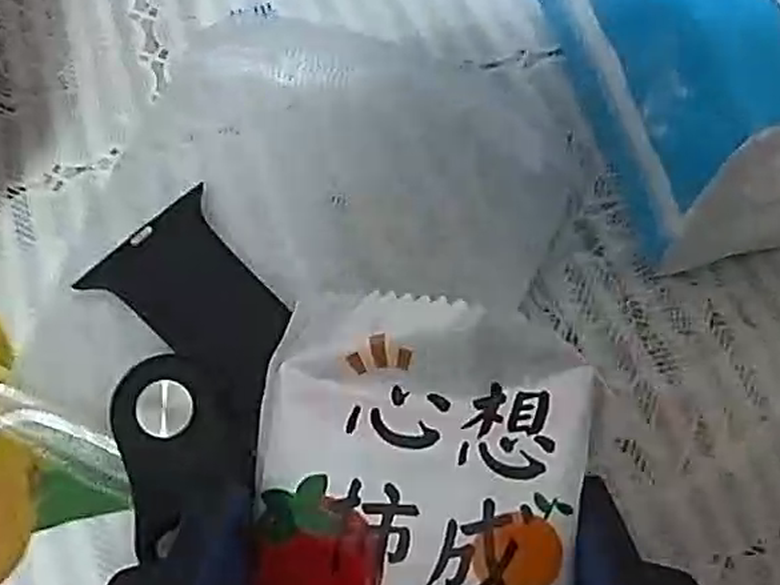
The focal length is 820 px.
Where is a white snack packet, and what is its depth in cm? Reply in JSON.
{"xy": [426, 431], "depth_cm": 11.4}
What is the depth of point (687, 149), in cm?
13.7
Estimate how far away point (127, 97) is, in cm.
17.0
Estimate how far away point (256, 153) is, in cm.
16.7
